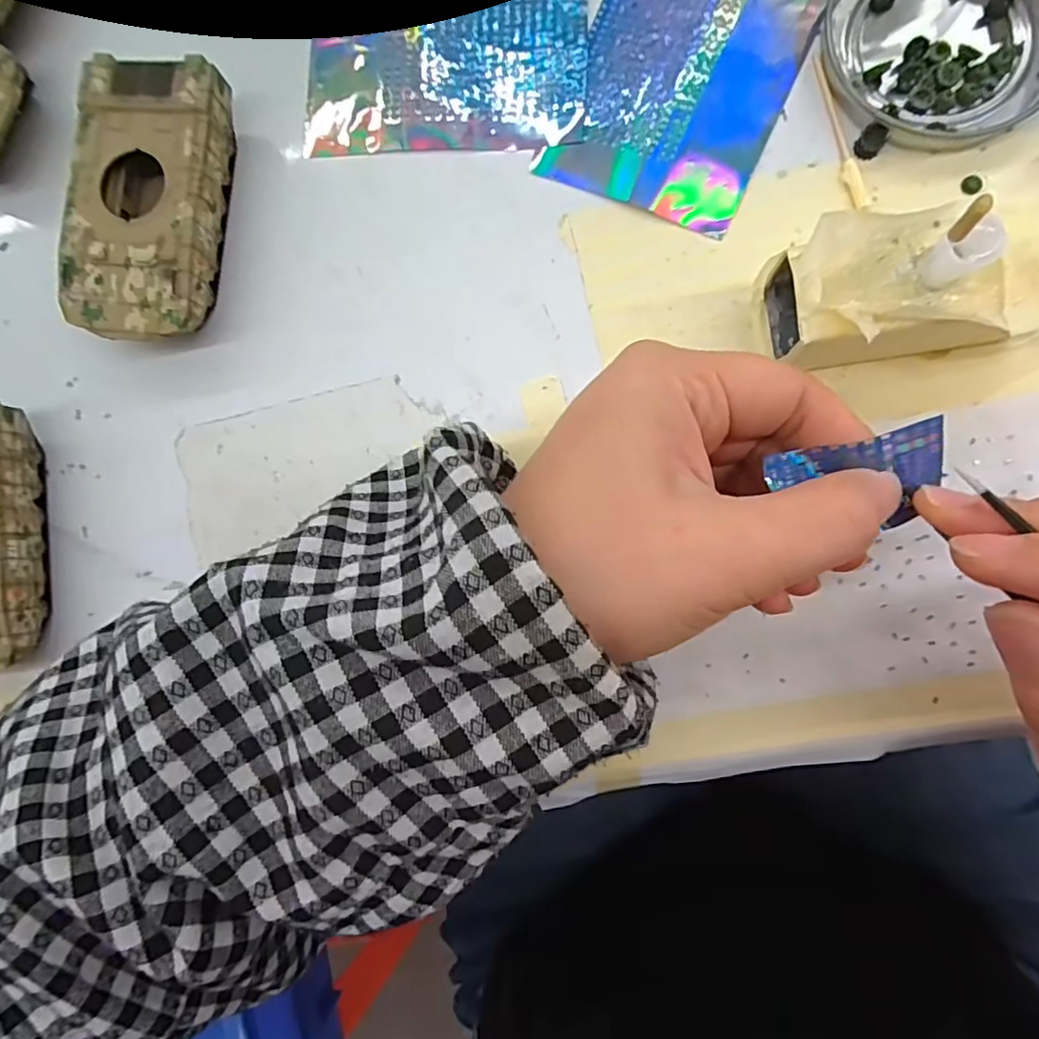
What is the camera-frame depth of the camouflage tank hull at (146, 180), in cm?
21.6
